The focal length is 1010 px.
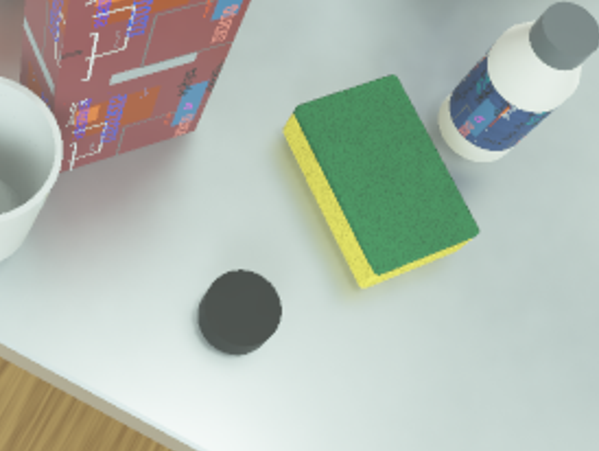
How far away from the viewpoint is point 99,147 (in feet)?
1.61

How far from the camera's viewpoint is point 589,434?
20.89 inches

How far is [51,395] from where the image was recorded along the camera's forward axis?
46.44 inches

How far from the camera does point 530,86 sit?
0.50 meters

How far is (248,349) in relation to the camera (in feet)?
1.58
